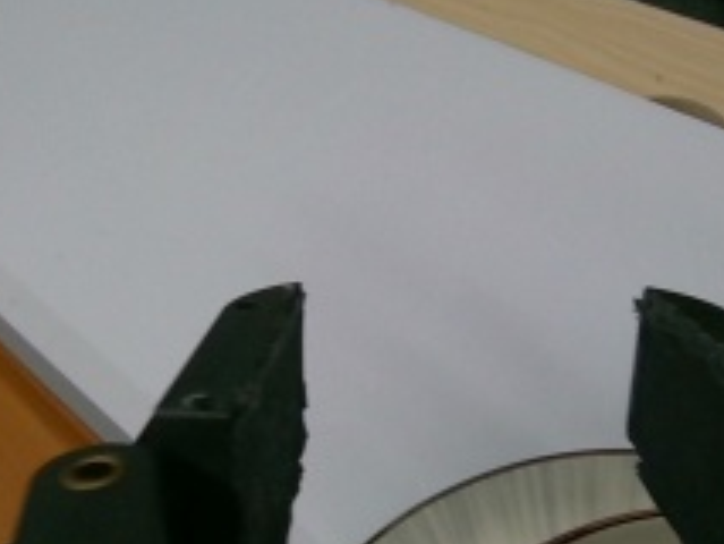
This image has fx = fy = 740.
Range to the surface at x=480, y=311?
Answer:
approximately 9.7 in
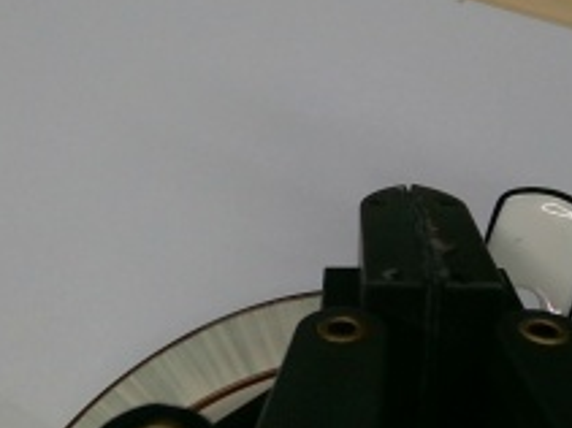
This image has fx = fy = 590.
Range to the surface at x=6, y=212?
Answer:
approximately 8.9 in
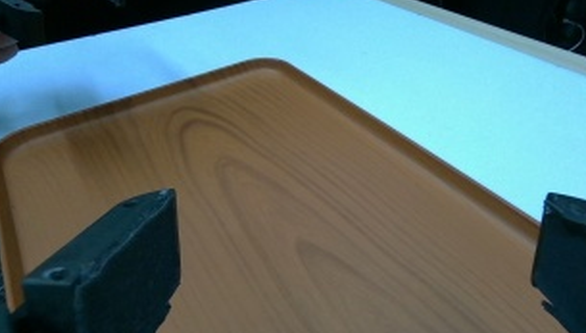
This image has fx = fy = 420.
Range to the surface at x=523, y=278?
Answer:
approximately 8.8 in
